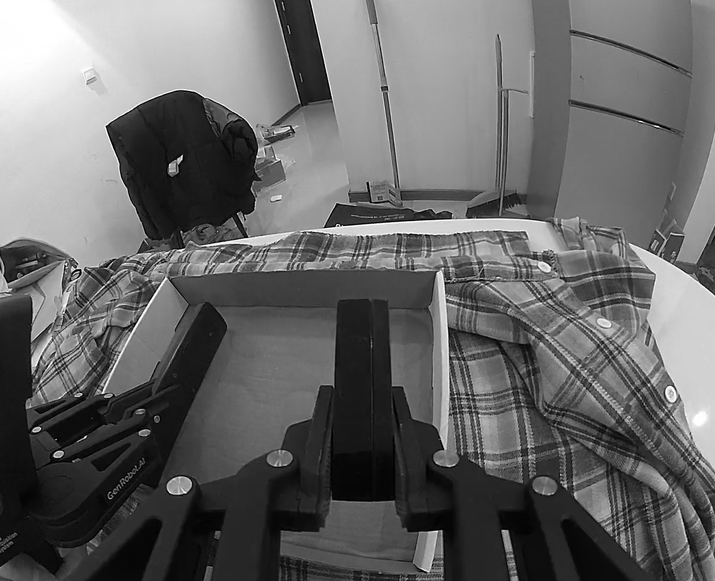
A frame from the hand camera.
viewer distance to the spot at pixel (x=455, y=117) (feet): 4.3
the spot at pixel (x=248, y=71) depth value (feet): 8.6
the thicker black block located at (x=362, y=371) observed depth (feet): 0.4
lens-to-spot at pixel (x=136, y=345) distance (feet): 0.7
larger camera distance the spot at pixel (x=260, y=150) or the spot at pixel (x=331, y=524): spot at pixel (x=260, y=150)
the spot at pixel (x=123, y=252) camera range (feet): 5.2
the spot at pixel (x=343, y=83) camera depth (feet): 4.3
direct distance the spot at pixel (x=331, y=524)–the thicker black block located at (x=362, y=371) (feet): 0.4
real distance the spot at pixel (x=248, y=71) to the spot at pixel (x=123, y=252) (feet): 7.3
